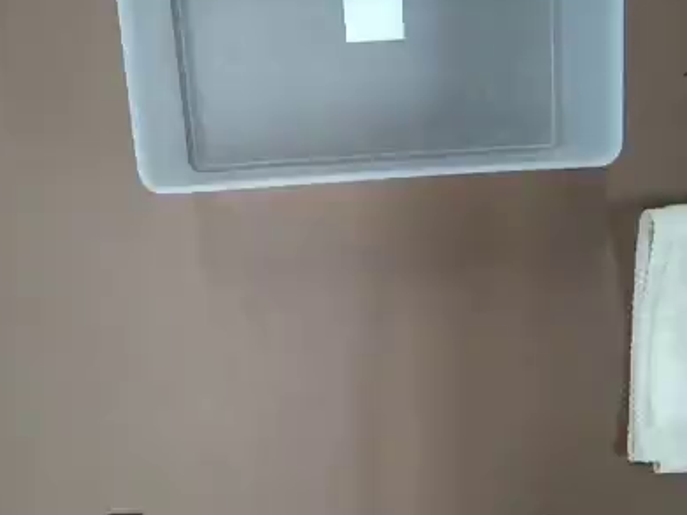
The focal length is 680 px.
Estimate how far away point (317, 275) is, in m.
0.57
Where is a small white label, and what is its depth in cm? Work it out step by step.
Pixel: (371, 14)
Edge pixels: (344, 19), (404, 15)
Apparent span = √((404 - 344)² + (19 - 15)²) = 60 px
Physical span ≈ 4.7 cm
Depth = focal length × physical span / apparent span = 680 × 4.7 / 60 = 53.3 cm
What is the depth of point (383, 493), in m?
0.61
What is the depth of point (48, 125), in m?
0.53
